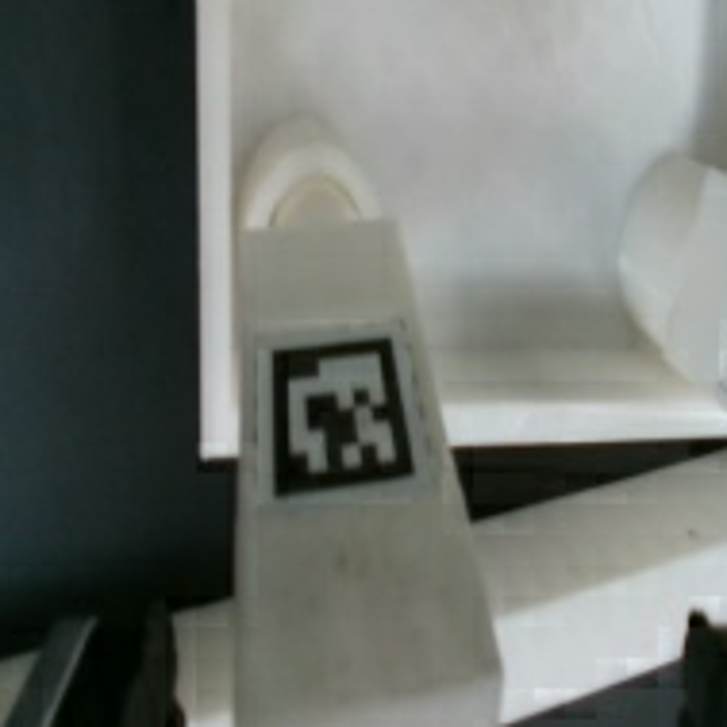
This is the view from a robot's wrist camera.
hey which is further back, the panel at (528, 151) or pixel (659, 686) Pixel (659, 686) is further away.
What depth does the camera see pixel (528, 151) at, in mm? 174 millimetres.
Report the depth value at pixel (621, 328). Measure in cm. It's about 19.2 centimetres away.
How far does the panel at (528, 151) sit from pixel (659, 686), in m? Roughly 0.133 metres.
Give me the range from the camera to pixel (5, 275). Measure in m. It's 0.152 metres away.
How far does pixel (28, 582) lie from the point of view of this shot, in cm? 16.8 centimetres or so.
